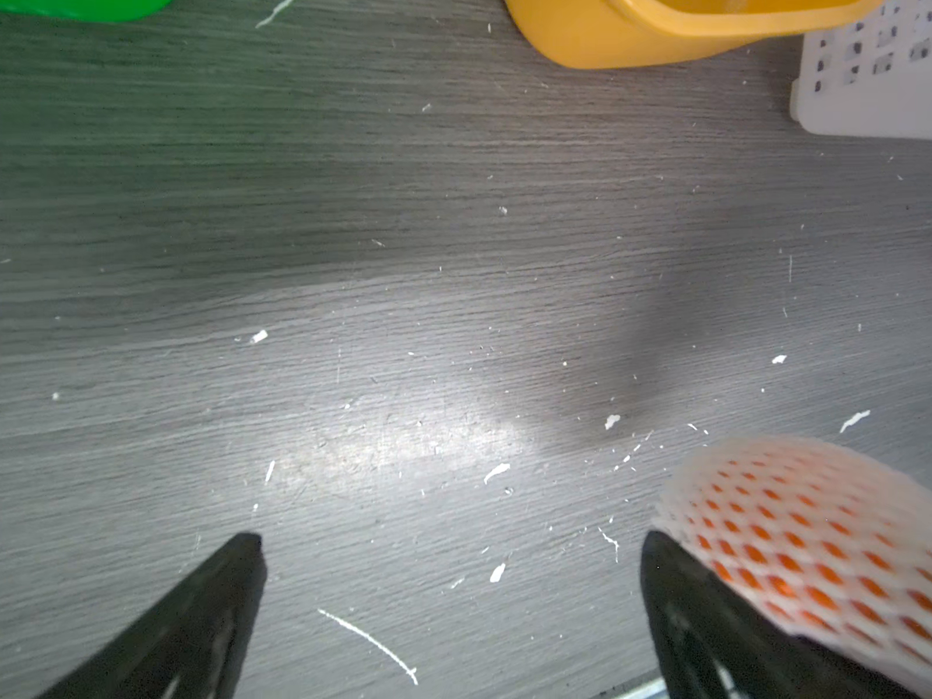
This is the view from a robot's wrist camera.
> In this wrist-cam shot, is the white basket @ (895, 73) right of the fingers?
yes
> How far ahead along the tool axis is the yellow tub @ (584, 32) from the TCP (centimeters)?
10.8 centimeters
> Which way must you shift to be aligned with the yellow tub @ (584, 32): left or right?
right
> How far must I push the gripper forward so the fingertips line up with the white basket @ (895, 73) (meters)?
0.138 meters
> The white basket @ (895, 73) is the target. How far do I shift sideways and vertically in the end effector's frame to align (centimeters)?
right: 19.9 centimeters, up: 10.7 centimeters
